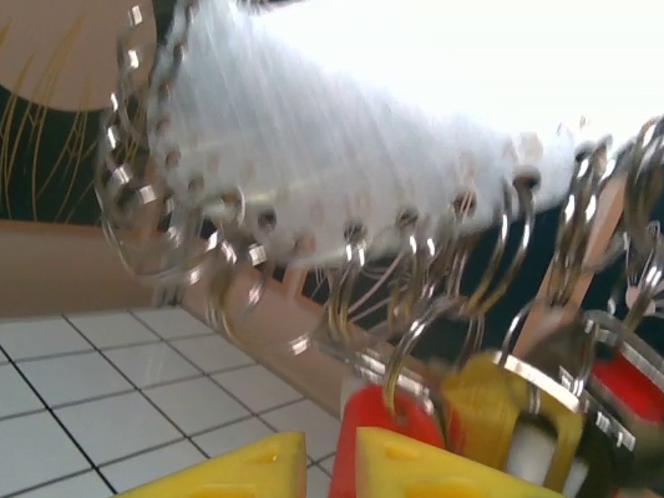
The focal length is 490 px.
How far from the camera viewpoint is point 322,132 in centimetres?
9.5

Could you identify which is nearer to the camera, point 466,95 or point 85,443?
point 466,95

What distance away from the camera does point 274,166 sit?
0.098m

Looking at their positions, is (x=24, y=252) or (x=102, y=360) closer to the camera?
(x=102, y=360)

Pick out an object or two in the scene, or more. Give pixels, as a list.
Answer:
- red-tagged key (373,418)
- keyring (393,371)
- yellow tag (491,406)

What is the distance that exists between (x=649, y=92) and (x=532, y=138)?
0.017 meters

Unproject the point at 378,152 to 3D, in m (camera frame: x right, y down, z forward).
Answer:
(0.008, -0.017, 0.090)

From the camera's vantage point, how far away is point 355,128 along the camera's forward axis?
92mm

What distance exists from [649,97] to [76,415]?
548 millimetres

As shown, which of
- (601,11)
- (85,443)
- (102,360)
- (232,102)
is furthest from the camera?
(102,360)

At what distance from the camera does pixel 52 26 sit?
24.99 inches

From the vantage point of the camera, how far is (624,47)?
7.7 centimetres

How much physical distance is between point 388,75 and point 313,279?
634 mm

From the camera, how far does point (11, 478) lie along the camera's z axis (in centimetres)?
38.6

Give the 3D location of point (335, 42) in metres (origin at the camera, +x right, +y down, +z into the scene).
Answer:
(0.001, -0.039, 0.096)

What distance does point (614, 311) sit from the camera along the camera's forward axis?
48.8 cm

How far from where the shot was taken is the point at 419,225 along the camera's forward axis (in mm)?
86

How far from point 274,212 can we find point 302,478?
4.9 centimetres
